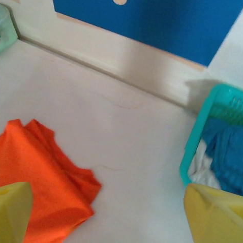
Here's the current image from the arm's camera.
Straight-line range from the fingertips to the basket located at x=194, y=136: thirty-two centimetres.
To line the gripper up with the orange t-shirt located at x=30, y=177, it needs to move sixteen centimetres to the left.
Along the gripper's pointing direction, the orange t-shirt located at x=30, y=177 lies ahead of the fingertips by twenty-five centimetres.
